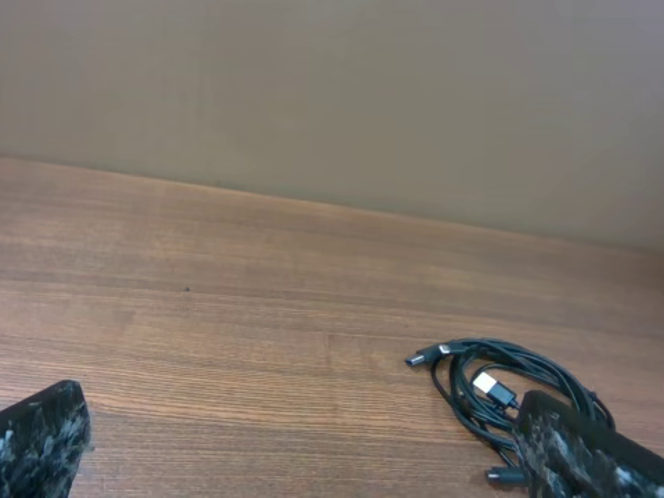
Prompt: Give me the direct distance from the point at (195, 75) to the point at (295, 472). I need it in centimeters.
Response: ~46.7 centimeters.

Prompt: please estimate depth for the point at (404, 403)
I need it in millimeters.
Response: ~342 millimeters.

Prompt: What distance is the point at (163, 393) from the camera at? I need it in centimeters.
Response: ~29.9 centimeters.

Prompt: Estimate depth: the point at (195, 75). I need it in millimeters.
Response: ~543 millimeters.

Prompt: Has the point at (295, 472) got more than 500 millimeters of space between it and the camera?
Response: No.

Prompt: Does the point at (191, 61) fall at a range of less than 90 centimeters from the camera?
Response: Yes.

